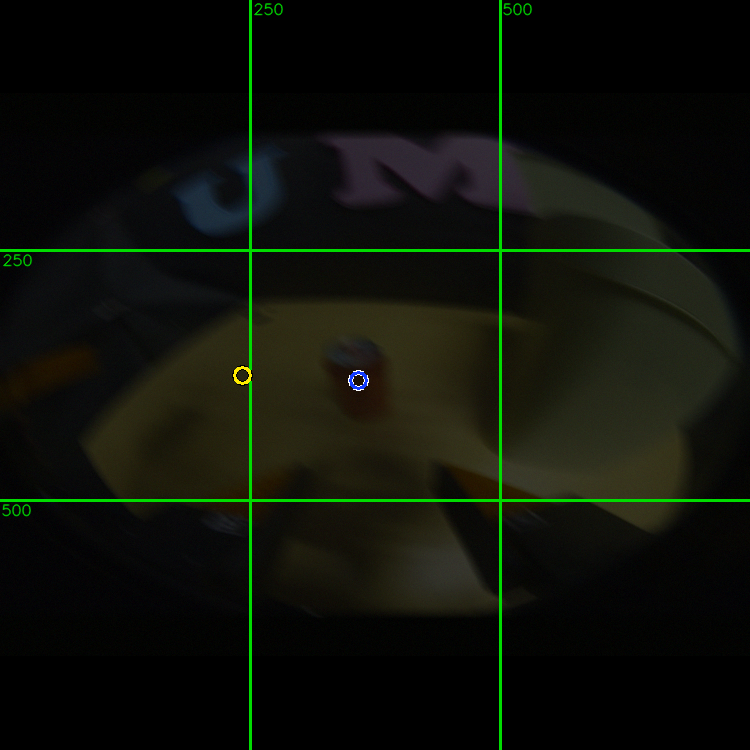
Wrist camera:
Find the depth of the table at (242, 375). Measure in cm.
39 cm

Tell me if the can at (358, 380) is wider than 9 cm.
no

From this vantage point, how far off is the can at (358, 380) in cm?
24 cm

